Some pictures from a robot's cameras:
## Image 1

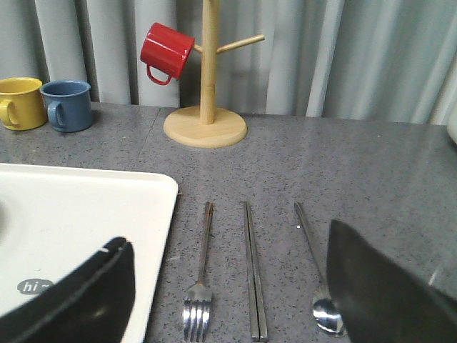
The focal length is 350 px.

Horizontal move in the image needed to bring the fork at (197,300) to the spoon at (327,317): right.
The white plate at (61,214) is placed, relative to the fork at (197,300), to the left in this shot.
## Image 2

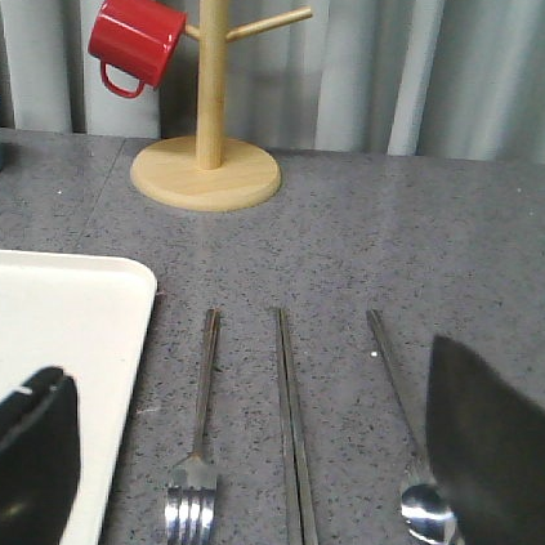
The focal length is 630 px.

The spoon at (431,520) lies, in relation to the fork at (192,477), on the right side of it in the image.
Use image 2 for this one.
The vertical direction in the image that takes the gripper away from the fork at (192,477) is up.
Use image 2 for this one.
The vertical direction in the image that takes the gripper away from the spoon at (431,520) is up.
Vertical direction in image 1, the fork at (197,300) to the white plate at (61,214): up.
